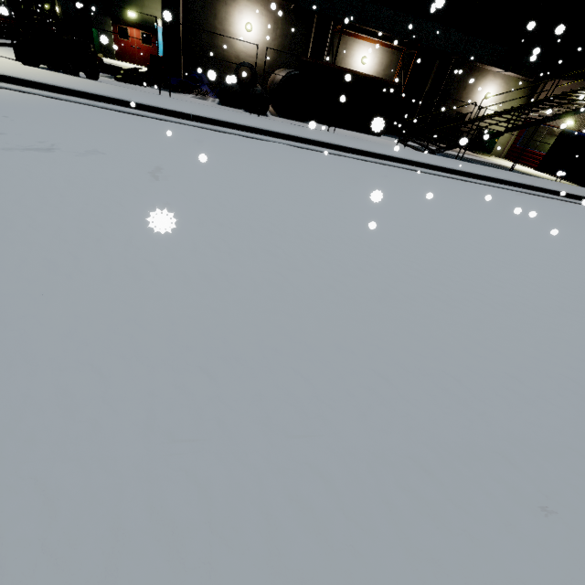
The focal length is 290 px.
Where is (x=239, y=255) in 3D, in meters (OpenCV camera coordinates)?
(-0.58, -0.41, 3.23)

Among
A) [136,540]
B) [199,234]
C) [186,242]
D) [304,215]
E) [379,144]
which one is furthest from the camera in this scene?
[379,144]

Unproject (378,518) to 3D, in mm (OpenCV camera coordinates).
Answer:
(434, 1137, 1471)

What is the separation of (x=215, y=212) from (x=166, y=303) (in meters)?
2.00

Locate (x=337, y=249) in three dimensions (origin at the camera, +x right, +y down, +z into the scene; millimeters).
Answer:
(596, -560, 3852)

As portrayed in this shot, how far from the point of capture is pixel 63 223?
3021 mm

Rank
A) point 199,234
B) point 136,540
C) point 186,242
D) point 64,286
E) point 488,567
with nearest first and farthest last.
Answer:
point 136,540
point 488,567
point 64,286
point 186,242
point 199,234

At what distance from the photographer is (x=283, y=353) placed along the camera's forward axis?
7.34 ft

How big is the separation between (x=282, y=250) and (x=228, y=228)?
0.79 meters

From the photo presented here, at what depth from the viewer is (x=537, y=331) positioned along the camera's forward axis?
323 centimetres

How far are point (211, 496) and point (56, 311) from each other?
1704mm

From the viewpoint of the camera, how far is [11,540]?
115 cm

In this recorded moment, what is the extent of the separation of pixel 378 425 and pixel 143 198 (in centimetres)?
385

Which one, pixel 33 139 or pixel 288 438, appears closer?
pixel 288 438

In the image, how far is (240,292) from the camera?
8.87 ft

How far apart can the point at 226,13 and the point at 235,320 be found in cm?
2036

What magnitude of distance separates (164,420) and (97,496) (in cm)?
41

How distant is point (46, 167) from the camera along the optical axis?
4047 mm

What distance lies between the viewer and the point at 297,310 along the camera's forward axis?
2664 millimetres

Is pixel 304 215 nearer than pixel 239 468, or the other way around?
pixel 239 468

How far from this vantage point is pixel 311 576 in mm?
1248

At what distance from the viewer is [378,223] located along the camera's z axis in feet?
16.5
